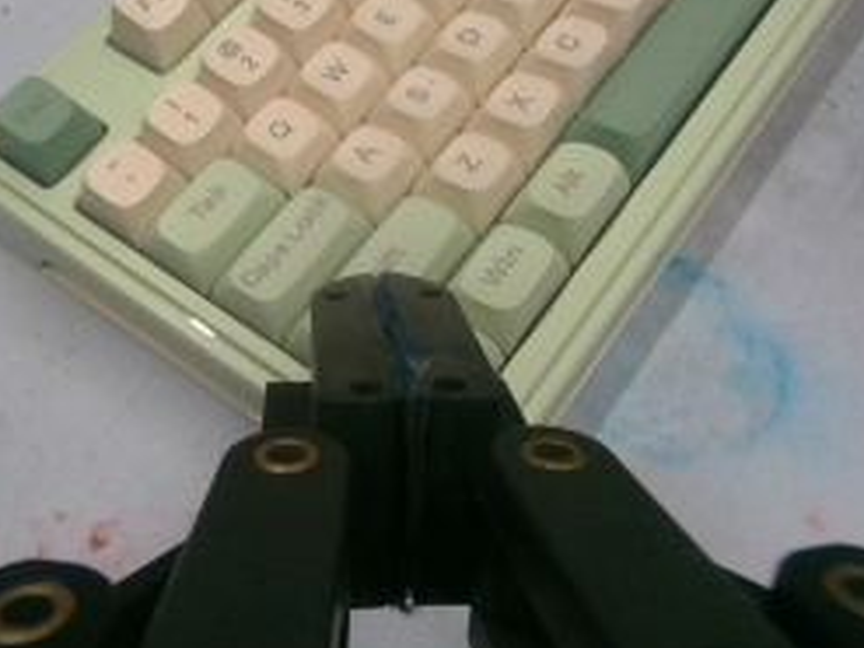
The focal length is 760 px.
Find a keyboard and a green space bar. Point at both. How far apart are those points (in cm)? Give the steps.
Keyboard: pixel (466, 127), depth ~ 16.0 cm
Green space bar: pixel (641, 103), depth ~ 15.4 cm
Gap across the image ~ 3.5 cm
Depth gap = 16.0 - 15.4 = 0.6 cm
Straight-line distance = sqrt(gap across the image**2 + depth gap**2) = sqrt(3.5**2 + 0.6**2) = 3.6 cm
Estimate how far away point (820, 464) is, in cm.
14.9
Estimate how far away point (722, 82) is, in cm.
16.1
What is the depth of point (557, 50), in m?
0.160
